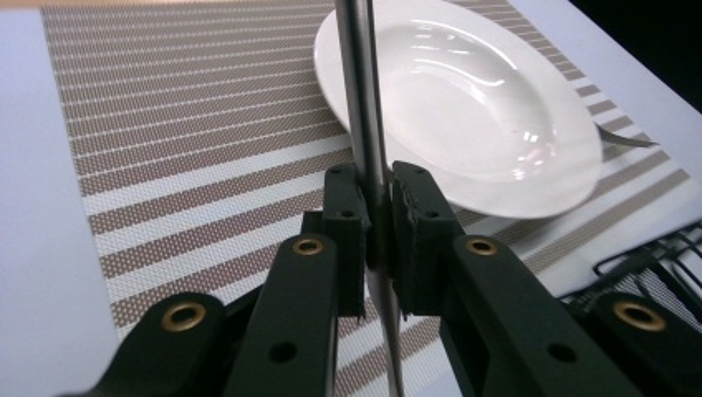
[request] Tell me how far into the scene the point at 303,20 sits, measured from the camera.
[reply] Approximately 28.5 centimetres.
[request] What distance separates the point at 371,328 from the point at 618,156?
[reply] Looks like 27.3 centimetres.
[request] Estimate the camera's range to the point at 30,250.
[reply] I'd say 15.2 centimetres.
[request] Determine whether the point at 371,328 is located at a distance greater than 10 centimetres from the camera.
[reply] yes
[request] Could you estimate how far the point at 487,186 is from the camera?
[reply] The depth is 20.4 centimetres.
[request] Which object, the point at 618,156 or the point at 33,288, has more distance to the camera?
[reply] That's the point at 618,156.
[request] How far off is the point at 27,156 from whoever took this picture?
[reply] Looks like 17.2 centimetres.
